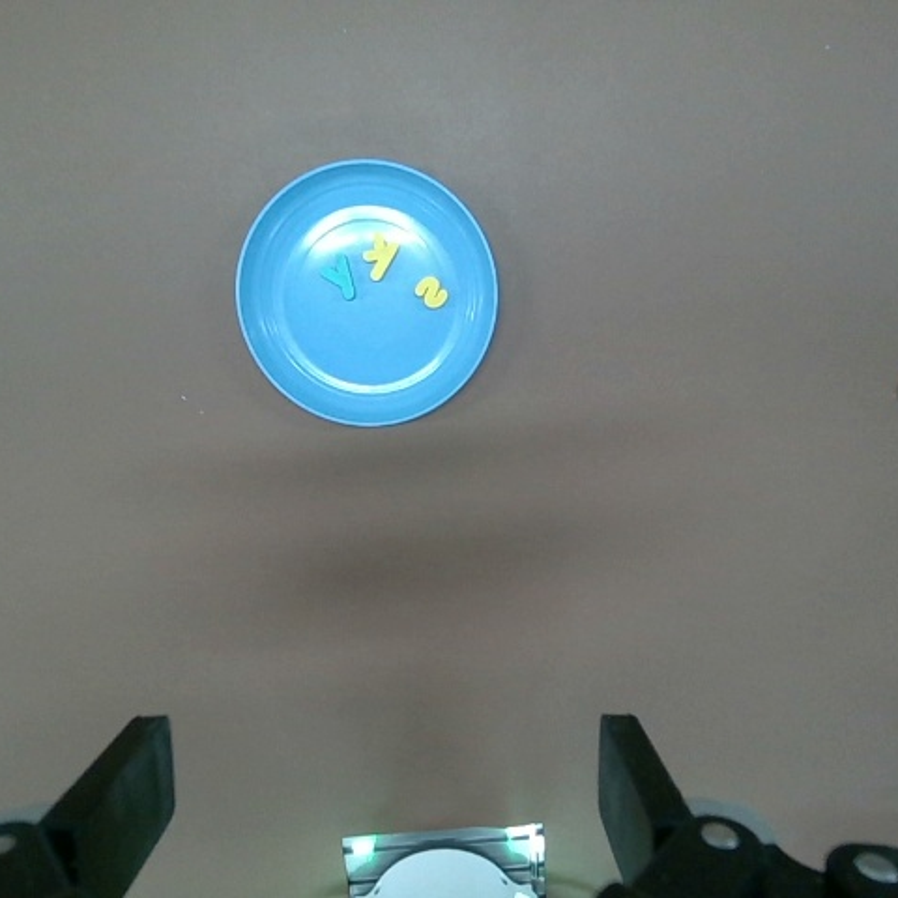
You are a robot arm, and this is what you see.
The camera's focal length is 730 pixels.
Prompt: how do i move the hand so it points straight at the blue plate seen at <367, 289>, left/right and up/down
Measure in centimeters.
Response: 4.2 cm to the left, then 15.7 cm up

Prompt: Along the gripper's pointing direction, how far is the fingertip plane from the blue plate seen at <367, 289>? Measure in centimeters.
Response: 41.3 cm

